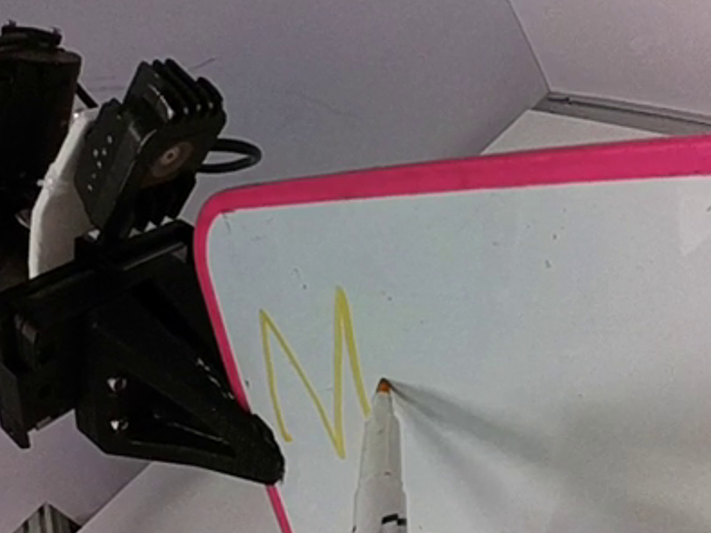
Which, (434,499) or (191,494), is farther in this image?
(191,494)

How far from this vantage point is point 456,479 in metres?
0.143

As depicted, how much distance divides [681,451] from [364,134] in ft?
1.824

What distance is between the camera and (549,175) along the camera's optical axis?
0.323 ft

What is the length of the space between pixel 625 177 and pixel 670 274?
0.017 meters

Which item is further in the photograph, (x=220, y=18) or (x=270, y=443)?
(x=220, y=18)

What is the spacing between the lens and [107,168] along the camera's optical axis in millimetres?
175

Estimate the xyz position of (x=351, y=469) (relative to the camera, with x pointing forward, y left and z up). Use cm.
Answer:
(16.9, 0.1, -5.7)

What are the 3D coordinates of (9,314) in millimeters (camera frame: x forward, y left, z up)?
(185, 115, -16)

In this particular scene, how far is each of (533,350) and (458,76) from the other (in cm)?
59.4

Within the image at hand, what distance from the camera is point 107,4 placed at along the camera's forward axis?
1.546 feet

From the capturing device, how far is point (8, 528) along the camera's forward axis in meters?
0.560

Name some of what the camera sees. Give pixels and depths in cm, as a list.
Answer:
- white marker (382, 488): 10.9 cm

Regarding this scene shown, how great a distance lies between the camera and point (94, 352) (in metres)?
0.199

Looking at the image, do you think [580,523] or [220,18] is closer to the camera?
[580,523]

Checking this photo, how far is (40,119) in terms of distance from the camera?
0.231m

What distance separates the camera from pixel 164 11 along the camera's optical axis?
497 millimetres
